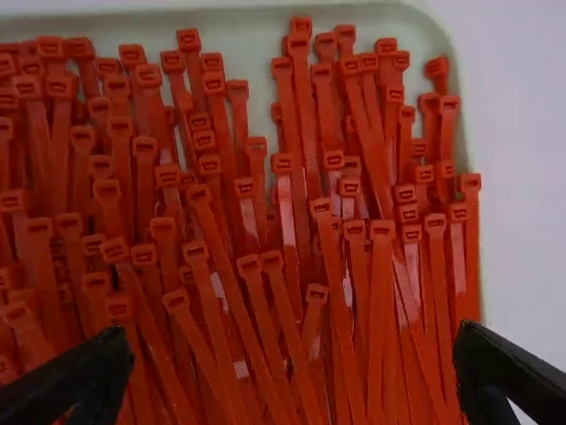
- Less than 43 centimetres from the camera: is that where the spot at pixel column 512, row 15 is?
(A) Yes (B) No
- (A) Yes
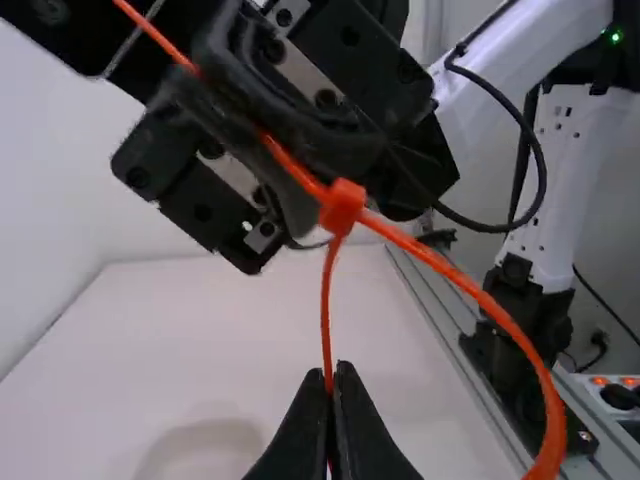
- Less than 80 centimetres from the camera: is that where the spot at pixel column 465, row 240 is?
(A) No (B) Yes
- (A) No
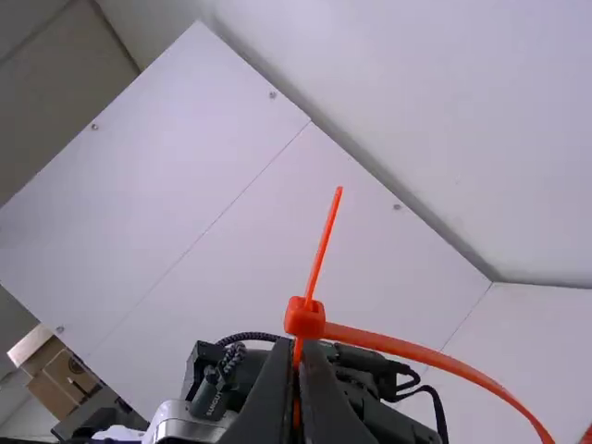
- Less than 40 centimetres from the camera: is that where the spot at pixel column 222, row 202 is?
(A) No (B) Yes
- (A) No
